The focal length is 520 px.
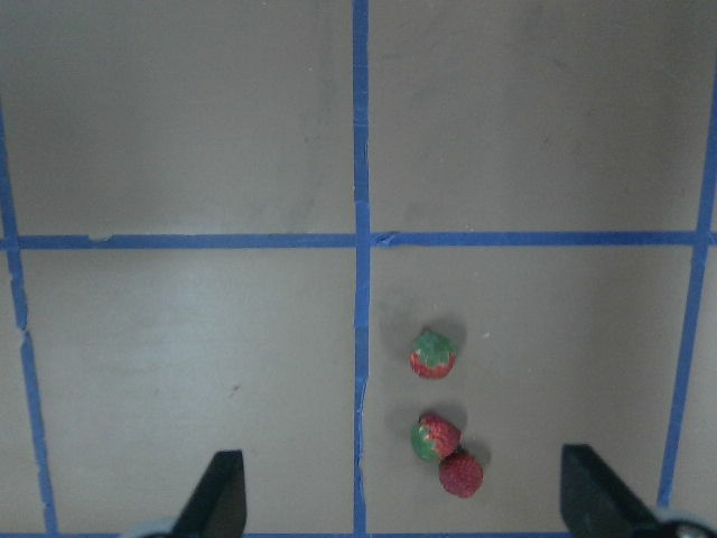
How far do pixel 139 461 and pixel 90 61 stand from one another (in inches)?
11.23

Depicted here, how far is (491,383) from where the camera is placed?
383 mm

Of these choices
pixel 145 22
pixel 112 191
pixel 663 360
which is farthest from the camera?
pixel 663 360

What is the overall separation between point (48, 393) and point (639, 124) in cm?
45.5

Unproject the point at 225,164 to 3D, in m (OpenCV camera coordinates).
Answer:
(-0.090, -0.071, 0.348)

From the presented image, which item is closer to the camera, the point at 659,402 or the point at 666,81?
the point at 666,81

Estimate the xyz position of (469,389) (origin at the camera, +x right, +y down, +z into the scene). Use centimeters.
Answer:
(8.1, 8.8, 38.5)

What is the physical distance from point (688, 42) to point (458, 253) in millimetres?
199

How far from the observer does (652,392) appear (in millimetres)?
385

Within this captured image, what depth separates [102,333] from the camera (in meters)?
0.37

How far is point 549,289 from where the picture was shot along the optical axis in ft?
1.21

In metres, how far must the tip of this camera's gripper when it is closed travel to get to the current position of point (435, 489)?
0.27

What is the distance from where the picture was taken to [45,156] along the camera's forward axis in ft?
1.14

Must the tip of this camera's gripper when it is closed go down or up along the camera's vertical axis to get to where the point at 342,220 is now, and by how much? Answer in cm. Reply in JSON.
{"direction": "up", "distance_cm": 9.2}

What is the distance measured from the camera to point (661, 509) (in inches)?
15.94

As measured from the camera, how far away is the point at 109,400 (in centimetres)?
38.2

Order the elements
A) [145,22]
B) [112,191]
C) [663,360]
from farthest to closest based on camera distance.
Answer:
[663,360], [112,191], [145,22]

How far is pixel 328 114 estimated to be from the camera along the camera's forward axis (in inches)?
13.46

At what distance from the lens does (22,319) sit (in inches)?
14.52

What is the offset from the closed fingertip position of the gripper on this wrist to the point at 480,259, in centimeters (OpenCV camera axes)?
(7.1, -6.6, 20.3)

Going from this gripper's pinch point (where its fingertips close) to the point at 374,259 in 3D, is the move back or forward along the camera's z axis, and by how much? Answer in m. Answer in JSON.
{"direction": "forward", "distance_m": 0.202}

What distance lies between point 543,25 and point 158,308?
32.0 centimetres

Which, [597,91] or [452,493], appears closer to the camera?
[597,91]

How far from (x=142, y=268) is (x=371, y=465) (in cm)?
22.2

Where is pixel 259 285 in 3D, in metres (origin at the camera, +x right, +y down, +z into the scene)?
(-0.071, 0.010, 0.366)

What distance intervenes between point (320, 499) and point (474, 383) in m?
0.15
